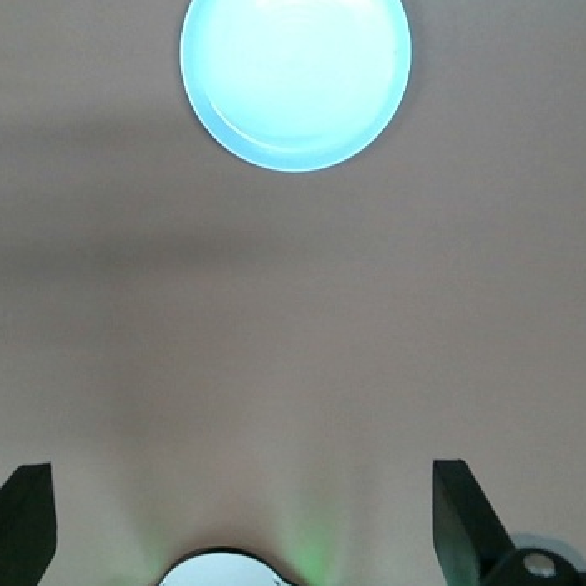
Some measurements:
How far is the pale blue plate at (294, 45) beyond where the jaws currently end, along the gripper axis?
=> approx. 38.0cm
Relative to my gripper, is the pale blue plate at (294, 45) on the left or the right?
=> right
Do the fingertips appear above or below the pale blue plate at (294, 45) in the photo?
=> below
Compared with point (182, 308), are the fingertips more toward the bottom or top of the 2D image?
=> bottom
